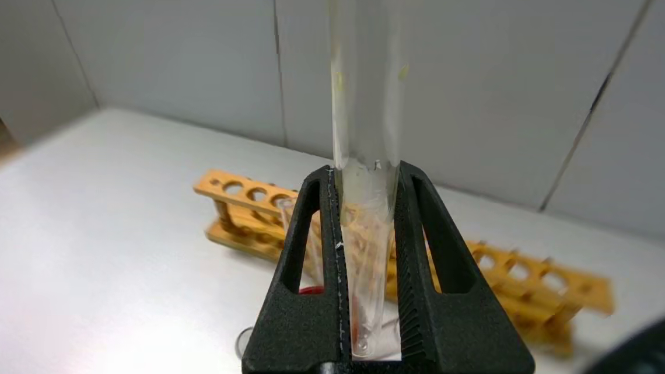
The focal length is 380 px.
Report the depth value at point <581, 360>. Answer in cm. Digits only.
35.8
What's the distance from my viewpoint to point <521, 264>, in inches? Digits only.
13.5
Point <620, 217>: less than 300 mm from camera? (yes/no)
no
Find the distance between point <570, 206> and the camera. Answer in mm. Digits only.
502
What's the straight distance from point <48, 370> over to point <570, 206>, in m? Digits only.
0.616
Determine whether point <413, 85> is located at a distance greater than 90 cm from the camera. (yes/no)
no
